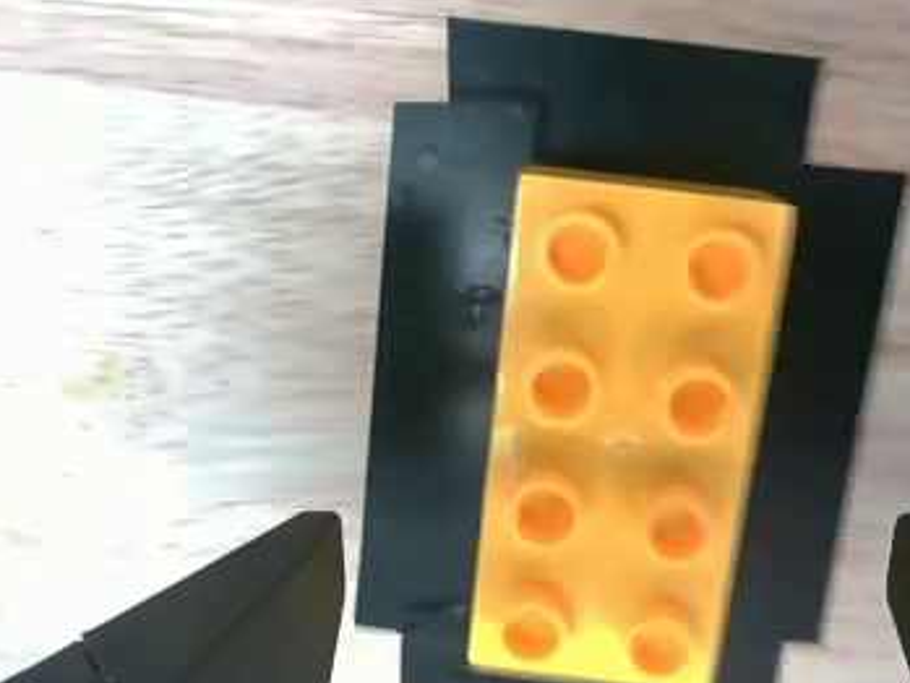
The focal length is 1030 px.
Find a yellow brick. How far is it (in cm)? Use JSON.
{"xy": [645, 282], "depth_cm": 12.5}
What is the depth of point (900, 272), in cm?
14.4
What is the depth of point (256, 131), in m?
0.143
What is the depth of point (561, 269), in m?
0.125
